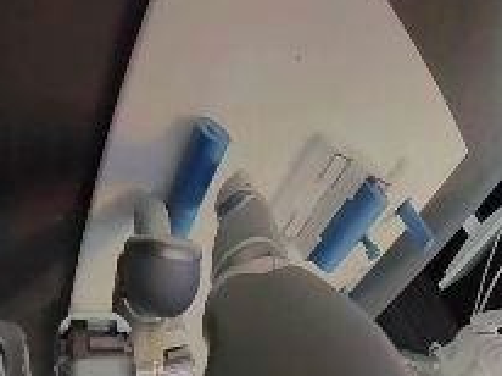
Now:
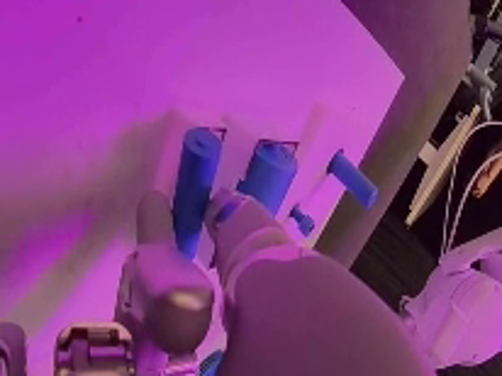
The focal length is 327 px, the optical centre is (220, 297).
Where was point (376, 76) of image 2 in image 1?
[447, 147]
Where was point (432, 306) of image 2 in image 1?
[458, 355]
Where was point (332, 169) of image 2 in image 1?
[400, 212]
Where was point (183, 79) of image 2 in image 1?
[333, 115]
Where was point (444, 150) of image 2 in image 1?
[487, 225]
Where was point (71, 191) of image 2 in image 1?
[246, 166]
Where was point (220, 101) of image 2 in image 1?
[347, 137]
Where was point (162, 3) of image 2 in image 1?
[339, 62]
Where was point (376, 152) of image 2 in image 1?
[431, 209]
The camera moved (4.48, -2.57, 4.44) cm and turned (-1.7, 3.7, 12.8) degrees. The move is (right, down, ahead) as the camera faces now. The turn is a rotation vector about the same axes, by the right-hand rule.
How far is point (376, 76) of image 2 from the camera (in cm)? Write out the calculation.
In image 1: (447, 147)
Lens distortion: too large to triangulate
Estimated depth ~ 23.0 cm
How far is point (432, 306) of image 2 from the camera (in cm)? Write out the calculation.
In image 1: (458, 355)
Lens distortion: too large to triangulate
Estimated depth ~ 32.1 cm
